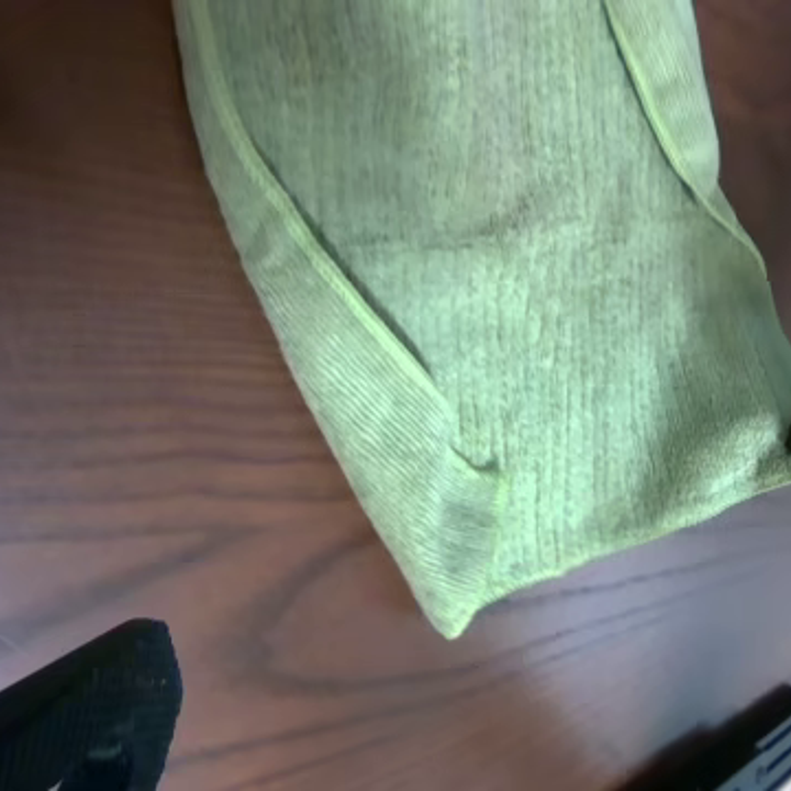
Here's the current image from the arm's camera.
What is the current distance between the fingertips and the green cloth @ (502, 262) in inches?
roughly 7.7 inches
